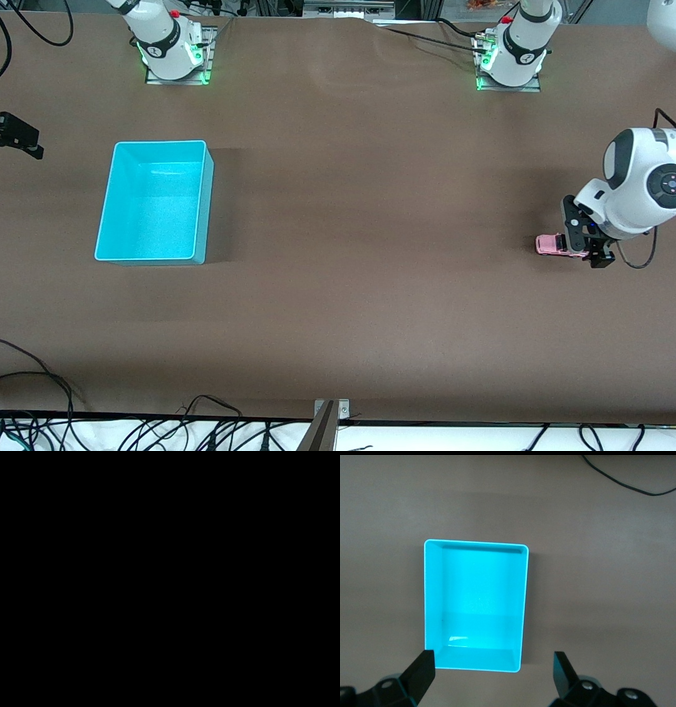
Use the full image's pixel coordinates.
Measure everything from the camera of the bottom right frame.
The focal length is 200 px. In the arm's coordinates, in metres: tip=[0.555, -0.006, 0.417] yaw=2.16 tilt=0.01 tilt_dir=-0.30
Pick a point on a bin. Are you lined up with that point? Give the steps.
Bin: at (476, 607)
Going straight down, the gripper lands at: (505, 586)
Offset right in the image ≈ -0.080 m
Offset up in the image ≈ -0.057 m
Image right, in the arm's axes = (cos(yaw), sin(yaw)) = (cos(2.16), sin(2.16)) = (-0.556, 0.831)
Image up, in the arm's axes = (-sin(yaw), cos(yaw)) = (-0.831, -0.556)
Move = offset right × image right + offset up × image up = -0.080 × (-0.556, 0.831) + (-0.057) × (-0.831, -0.556) = (0.092, -0.035) m
New position = tip + move = (0.555, -0.006) + (0.092, -0.035) = (0.647, -0.041) m
Length of the move = √(0.092² + (-0.035)²) = 0.098 m
Lined up (within 0.02 m)? 0.098 ≥ 0.02, so no
